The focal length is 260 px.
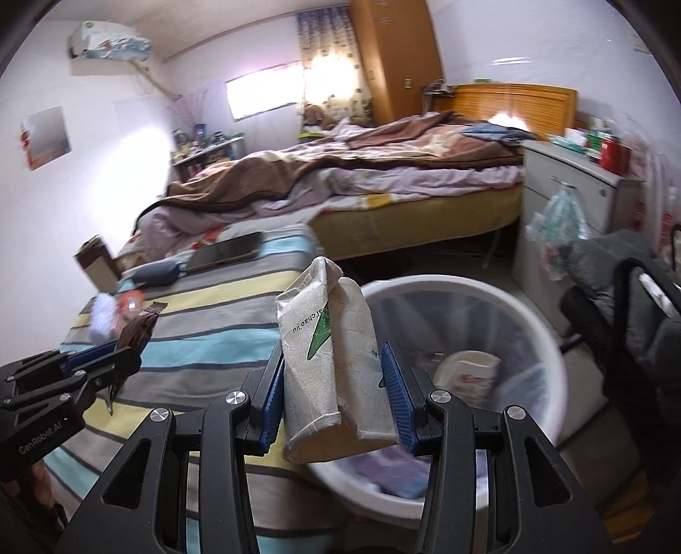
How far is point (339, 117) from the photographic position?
237.7 centimetres

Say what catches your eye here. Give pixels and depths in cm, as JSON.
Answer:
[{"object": "white bin", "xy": [541, 341], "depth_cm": 17.5}, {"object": "paper bag", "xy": [328, 367], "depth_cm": 8.1}]

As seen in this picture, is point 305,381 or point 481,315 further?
point 481,315

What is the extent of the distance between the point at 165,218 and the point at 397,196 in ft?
2.62

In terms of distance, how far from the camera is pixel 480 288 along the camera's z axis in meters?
0.24

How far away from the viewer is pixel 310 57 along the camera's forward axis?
1933mm

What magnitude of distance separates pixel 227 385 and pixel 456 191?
826mm

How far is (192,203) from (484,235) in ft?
3.73

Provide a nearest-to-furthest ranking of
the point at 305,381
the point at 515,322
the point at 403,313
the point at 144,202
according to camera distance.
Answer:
the point at 305,381
the point at 515,322
the point at 403,313
the point at 144,202

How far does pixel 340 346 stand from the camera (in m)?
0.10

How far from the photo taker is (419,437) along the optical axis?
0.06m

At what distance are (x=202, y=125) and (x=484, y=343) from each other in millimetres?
3166

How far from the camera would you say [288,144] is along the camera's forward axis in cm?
253.5

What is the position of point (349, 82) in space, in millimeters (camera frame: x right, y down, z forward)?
(168, -2066, 2132)

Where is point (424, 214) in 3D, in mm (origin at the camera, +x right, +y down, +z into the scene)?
(289, -215, 776)

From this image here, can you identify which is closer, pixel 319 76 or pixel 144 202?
pixel 144 202

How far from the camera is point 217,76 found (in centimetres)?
196.7

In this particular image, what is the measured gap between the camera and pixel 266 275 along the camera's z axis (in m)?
0.35
